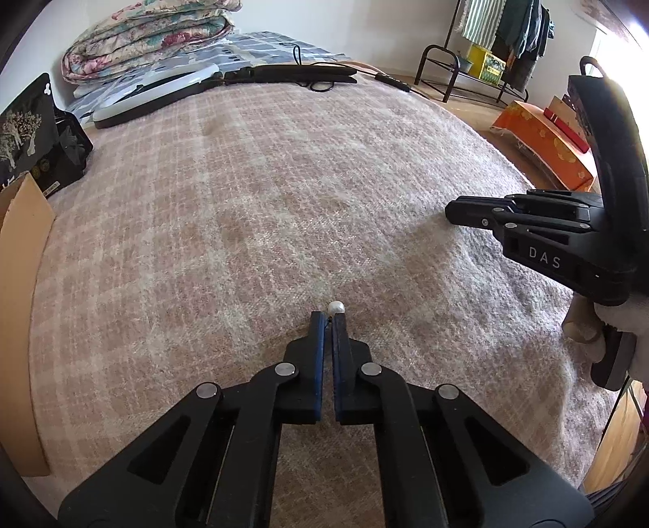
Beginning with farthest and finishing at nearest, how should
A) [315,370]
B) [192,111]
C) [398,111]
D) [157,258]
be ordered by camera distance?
[398,111] → [192,111] → [157,258] → [315,370]

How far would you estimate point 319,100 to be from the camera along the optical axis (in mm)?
279

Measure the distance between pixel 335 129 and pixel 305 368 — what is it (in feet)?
0.755

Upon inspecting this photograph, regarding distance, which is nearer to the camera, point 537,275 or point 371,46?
point 537,275

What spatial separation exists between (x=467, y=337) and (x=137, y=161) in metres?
0.314

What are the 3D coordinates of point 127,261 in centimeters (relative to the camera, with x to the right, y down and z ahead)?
(-13.0, 0.4, 12.7)

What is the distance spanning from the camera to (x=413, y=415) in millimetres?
53

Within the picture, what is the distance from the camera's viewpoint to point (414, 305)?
136 mm

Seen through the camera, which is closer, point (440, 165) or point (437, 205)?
point (437, 205)

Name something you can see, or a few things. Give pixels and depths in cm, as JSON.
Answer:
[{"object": "metal rack", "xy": [455, 70], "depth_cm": 114.0}, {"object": "white pearl earring", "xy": [336, 308], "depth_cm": 12.7}, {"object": "plaid blanket", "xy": [264, 203], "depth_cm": 16.5}]

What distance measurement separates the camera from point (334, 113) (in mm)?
259

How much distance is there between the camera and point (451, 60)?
133.5cm

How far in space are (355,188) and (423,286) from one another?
0.287 feet

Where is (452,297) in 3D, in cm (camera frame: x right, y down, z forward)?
(8.0, 2.6, 14.1)

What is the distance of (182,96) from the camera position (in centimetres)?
26.9

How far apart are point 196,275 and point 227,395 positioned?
0.085m

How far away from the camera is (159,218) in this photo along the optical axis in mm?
149

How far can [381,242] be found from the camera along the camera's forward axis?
6.20 inches
